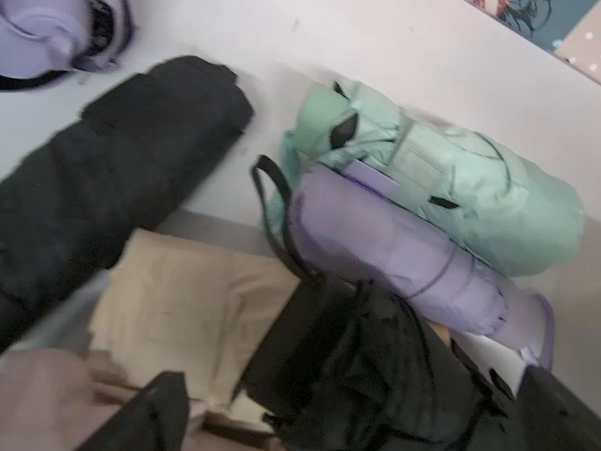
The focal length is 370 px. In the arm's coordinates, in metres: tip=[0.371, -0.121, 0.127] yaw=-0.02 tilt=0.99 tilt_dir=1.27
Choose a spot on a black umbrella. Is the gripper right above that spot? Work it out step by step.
Black umbrella: pixel (364, 416)
Going straight down, the gripper lands at: (311, 381)
Gap right in the picture: about 0.018 m
Gap up in the picture: about -0.011 m
Picture right, in the arm's axes = (cos(yaw), sin(yaw)) = (cos(-0.02), sin(-0.02)) = (1.000, -0.020)
Picture up, in the arm's axes = (-sin(yaw), cos(yaw)) = (0.020, 1.000)
Move = gap right * picture right + gap up * picture up = 0.018 * (1.000, -0.020) + (-0.011) * (0.020, 1.000) = (0.018, -0.011) m
Target = tip + move = (0.371, -0.121) + (0.018, -0.011) = (0.389, -0.132) m
Distance to move = sqrt(0.018^2 + (-0.011)^2) = 0.021 m
Lined up (within 0.02 m)? 0.021 >= 0.02, so no
